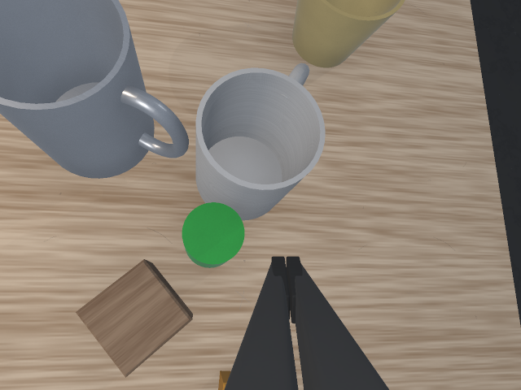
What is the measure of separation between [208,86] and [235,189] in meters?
0.142

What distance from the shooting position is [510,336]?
11.84 inches

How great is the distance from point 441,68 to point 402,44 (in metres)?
0.046

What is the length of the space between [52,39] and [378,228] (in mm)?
275

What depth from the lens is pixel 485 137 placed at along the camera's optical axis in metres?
0.344

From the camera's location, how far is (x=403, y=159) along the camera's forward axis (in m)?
0.323

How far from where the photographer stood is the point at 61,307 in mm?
248

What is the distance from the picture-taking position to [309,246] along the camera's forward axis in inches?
11.38

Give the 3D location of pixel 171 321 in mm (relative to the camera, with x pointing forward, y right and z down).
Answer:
(215, -53, 75)

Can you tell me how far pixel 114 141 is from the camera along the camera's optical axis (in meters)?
0.224

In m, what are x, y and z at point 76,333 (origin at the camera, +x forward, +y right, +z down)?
(0.246, -0.125, 0.095)

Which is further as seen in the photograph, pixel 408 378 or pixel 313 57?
pixel 313 57

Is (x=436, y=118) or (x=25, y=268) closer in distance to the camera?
(x=25, y=268)

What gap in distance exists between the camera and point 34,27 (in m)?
0.215

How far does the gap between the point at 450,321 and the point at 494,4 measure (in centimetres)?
139.8

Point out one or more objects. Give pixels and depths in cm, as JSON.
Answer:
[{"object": "block", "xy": [135, 316], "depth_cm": 21.2}, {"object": "mug", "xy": [256, 138], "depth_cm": 29.6}, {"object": "cup", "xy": [336, 28], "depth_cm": 26.9}, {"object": "cylinder", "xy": [212, 234], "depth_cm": 22.3}]

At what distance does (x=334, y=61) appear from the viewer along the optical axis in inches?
12.56

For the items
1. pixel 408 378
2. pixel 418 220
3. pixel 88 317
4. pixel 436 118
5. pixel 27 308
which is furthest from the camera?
pixel 436 118
